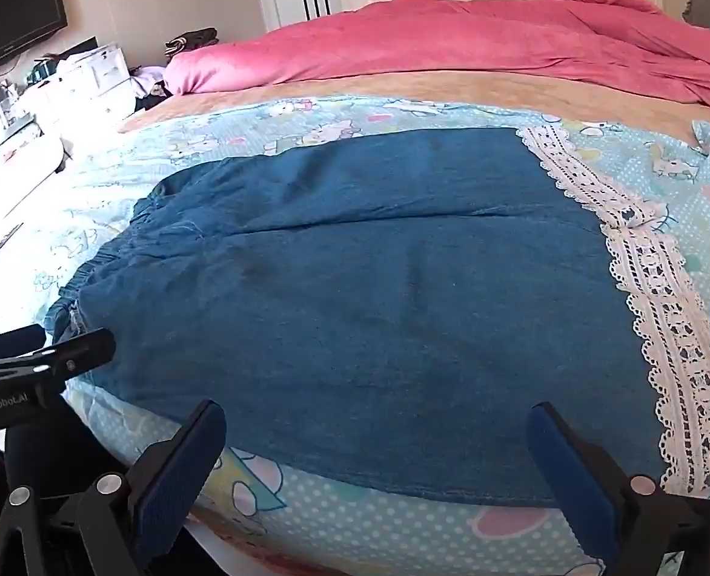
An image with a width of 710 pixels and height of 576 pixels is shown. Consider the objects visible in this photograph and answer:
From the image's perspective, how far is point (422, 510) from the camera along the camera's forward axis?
14.5cm

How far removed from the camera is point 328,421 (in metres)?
0.170

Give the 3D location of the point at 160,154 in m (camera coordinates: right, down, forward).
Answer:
(-0.334, -0.230, 0.547)

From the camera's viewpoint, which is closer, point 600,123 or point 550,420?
point 550,420

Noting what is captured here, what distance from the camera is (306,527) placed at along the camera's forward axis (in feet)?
0.517

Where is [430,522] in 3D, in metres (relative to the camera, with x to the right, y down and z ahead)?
(0.033, 0.106, 0.142)

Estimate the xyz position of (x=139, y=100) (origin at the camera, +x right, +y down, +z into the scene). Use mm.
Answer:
(-1132, -983, 1523)

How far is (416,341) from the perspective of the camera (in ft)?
0.609

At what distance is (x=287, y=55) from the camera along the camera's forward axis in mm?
746

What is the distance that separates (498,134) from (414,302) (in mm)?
290

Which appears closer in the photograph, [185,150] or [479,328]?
[479,328]

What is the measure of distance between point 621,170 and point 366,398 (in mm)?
351

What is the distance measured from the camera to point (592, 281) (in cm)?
19.7

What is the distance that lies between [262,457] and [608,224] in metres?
0.291

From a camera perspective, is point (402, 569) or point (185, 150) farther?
point (185, 150)

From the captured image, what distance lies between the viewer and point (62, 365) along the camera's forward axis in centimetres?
12.5

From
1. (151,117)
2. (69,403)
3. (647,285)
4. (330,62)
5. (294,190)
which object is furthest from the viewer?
(151,117)

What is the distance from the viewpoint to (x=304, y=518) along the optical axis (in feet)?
0.520

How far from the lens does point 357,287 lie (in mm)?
223

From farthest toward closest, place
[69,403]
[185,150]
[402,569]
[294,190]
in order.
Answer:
[185,150]
[294,190]
[69,403]
[402,569]

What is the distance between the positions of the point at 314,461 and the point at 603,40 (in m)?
1.063

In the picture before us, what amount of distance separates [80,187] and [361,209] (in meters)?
0.611

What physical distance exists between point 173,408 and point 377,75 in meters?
0.727
